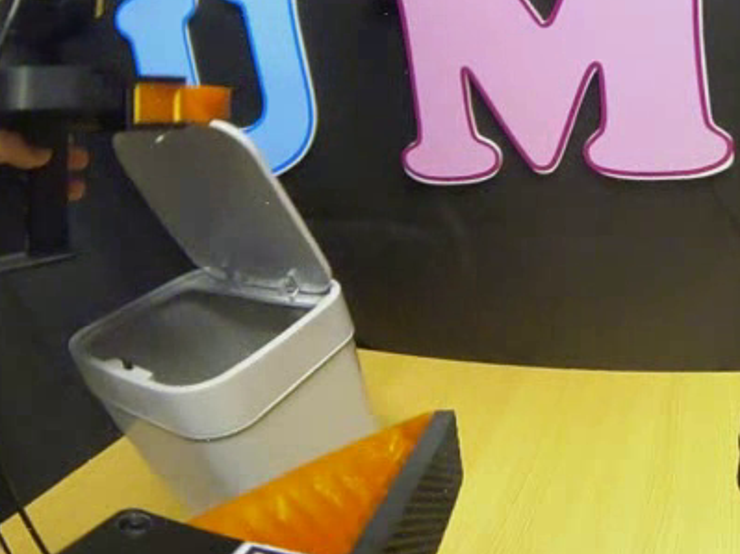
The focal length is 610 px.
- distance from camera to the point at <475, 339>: 81.2 cm.
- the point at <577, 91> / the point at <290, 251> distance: 33.4 cm.
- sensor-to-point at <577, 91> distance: 54.5 cm.
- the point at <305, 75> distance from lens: 68.7 cm.
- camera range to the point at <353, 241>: 78.7 cm.
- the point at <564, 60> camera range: 53.3 cm.
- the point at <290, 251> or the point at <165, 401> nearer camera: The point at <165, 401>.
